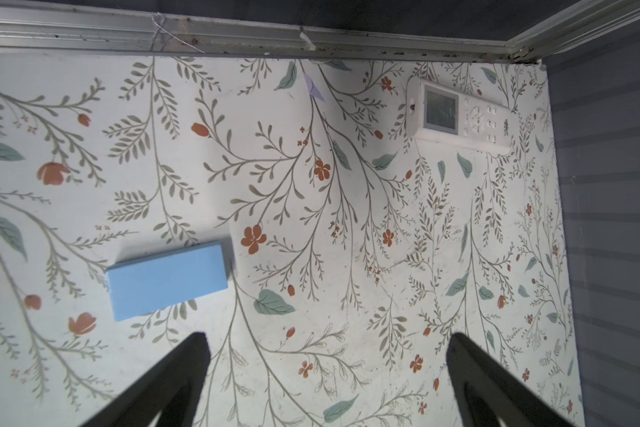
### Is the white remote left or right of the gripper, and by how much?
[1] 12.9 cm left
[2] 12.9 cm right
[2]

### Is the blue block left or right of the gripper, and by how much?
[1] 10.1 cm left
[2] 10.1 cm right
[1]

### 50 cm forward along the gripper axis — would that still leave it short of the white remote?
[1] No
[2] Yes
[1]

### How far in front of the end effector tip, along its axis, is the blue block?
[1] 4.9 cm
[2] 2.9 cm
[1]

